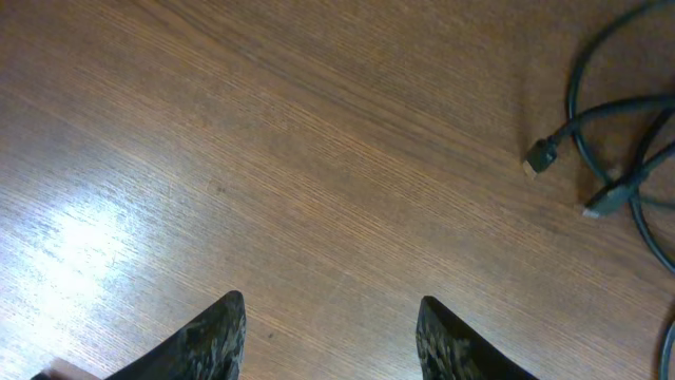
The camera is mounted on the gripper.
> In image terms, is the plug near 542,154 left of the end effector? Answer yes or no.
no
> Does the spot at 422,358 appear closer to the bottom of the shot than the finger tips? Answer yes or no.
yes
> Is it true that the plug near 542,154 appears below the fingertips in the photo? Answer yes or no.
no
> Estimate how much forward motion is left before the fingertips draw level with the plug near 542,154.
15.7cm
